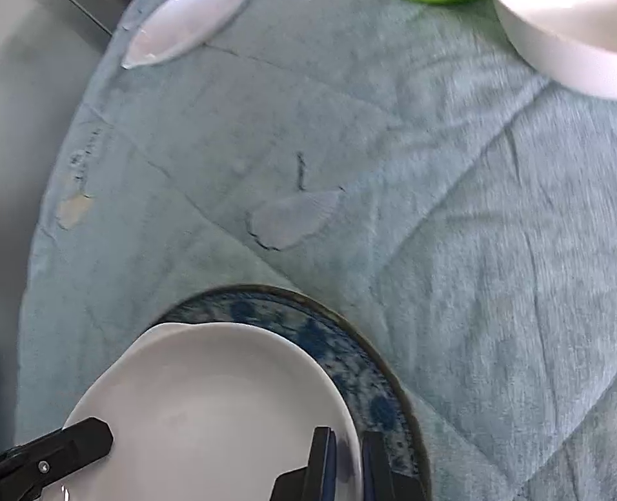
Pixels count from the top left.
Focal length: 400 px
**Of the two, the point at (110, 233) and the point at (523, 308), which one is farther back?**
point at (110, 233)

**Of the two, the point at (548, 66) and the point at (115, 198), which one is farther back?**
point at (115, 198)

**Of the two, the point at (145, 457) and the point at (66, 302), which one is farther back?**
point at (66, 302)

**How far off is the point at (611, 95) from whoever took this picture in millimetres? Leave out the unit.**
142

